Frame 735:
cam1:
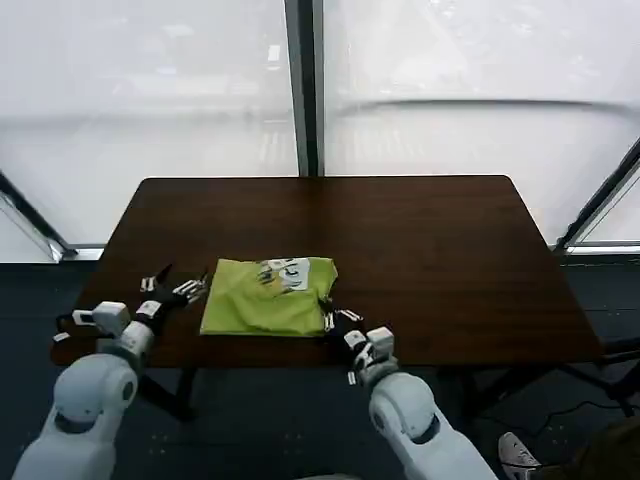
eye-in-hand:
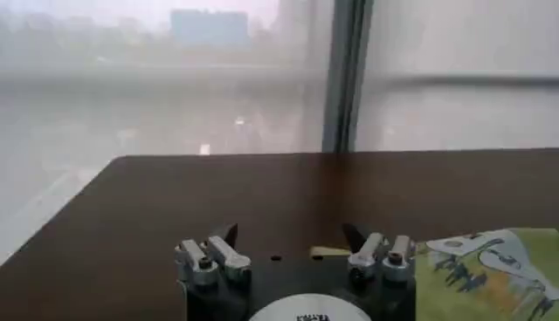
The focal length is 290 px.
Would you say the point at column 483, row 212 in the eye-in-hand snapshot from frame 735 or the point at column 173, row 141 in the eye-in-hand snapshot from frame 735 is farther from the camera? The point at column 173, row 141 in the eye-in-hand snapshot from frame 735, by depth.
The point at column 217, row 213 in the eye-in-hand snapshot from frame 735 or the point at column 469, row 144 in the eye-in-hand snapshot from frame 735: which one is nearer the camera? The point at column 217, row 213 in the eye-in-hand snapshot from frame 735 is the nearer one.
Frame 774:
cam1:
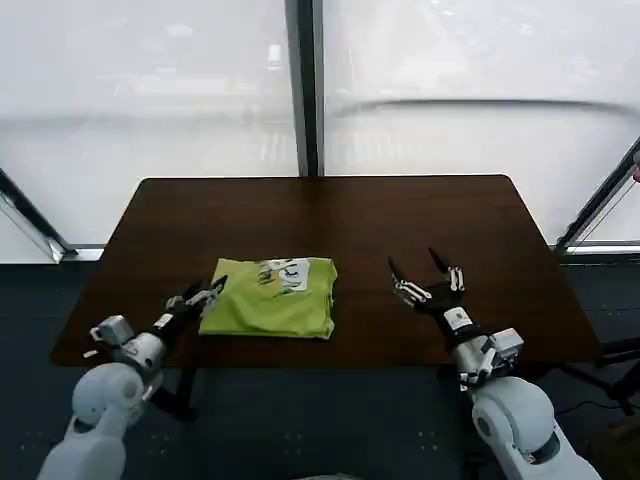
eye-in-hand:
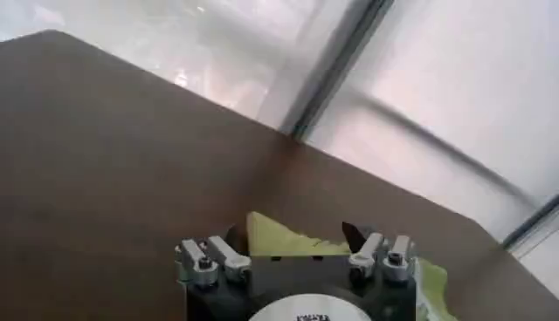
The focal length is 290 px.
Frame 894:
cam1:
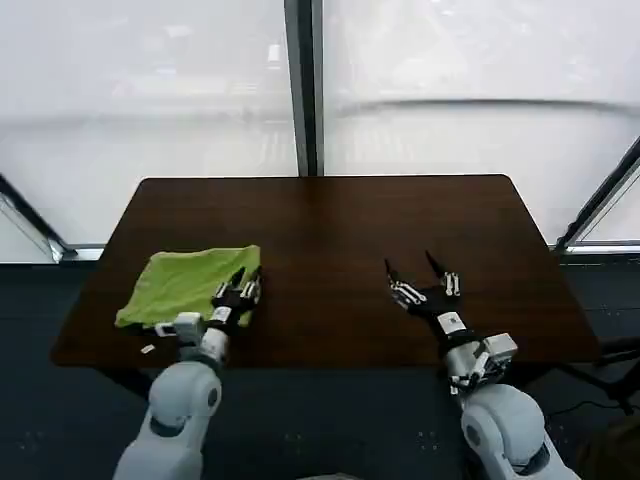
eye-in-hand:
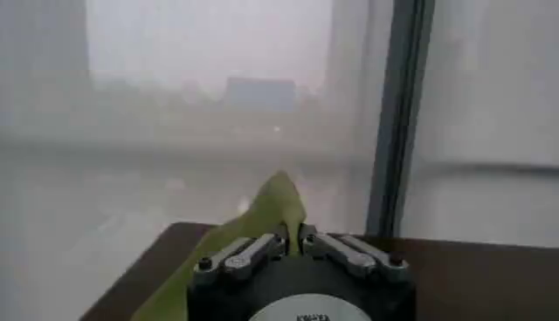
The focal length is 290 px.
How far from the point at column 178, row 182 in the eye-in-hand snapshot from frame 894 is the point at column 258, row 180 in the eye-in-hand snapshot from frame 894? Approximately 18.5 cm.
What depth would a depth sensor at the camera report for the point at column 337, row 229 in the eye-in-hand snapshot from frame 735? About 40.7 cm from the camera.
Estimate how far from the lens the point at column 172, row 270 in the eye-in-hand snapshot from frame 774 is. Depth: 24.6 cm.
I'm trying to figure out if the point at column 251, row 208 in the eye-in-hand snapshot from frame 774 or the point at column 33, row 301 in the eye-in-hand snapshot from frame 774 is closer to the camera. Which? Closer: the point at column 33, row 301 in the eye-in-hand snapshot from frame 774
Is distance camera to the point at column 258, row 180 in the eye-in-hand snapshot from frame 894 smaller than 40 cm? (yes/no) No.
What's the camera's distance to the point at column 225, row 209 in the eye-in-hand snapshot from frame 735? About 44.6 cm.
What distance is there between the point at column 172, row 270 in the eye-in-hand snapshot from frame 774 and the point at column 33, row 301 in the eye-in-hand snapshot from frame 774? About 9.1 cm.
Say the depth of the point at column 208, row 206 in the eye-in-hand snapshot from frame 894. It's about 67.3 cm away.
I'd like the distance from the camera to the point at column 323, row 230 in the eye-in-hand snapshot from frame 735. The camera is 40.5 cm from the point at column 323, row 230 in the eye-in-hand snapshot from frame 735.
